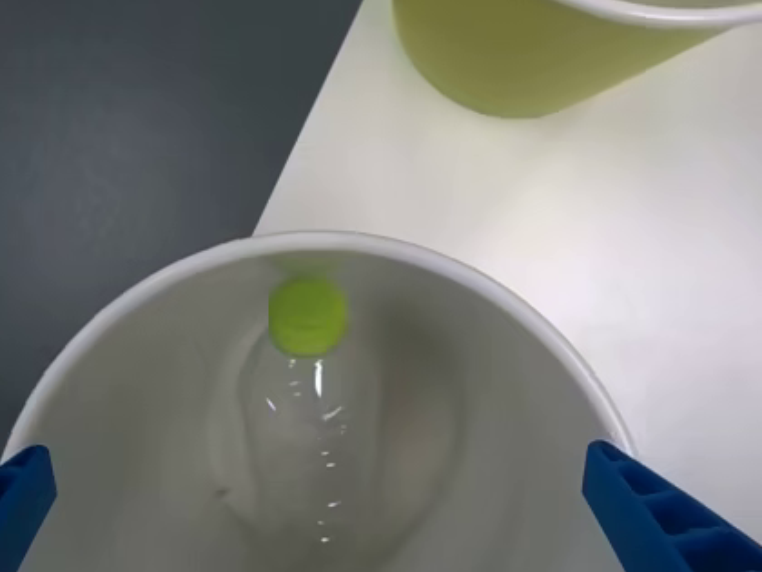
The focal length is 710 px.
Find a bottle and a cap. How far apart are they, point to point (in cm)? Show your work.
Bottle: pixel (314, 440), depth ~ 38.9 cm
Cap: pixel (309, 313), depth ~ 28.1 cm
Gap in the image plane ~ 7.7 cm
Depth gap = 38.9 - 28.1 = 10.8 cm
Straight-line distance = sqrt(gap in the image plane**2 + depth gap**2) = sqrt(7.7**2 + 10.8**2) = 13.3 cm
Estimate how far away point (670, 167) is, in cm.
44.7
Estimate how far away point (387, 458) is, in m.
0.396
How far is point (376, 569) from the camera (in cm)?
38.4
